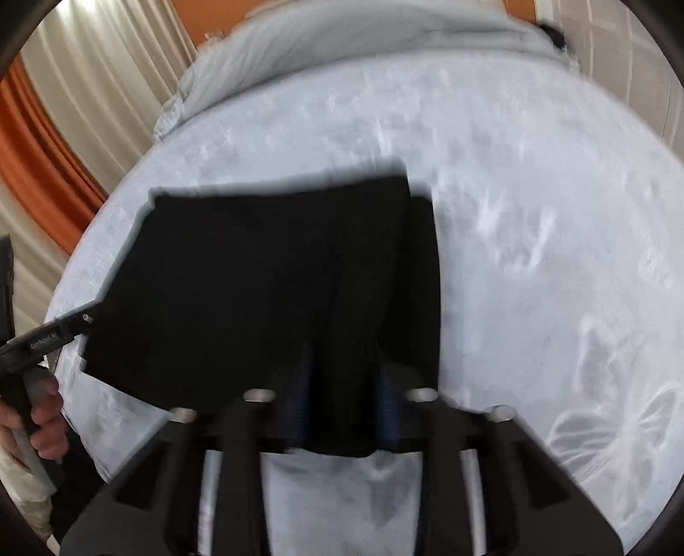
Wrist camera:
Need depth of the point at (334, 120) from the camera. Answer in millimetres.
roughly 357 millimetres

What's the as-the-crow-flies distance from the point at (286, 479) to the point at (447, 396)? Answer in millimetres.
roughly 106 millimetres

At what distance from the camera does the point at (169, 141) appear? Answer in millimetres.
roughly 718 millimetres

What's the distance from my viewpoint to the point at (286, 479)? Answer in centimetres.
roughly 12.0 centimetres

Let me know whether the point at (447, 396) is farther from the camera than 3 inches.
yes

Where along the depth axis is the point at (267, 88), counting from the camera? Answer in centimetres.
roughly 69.6 centimetres

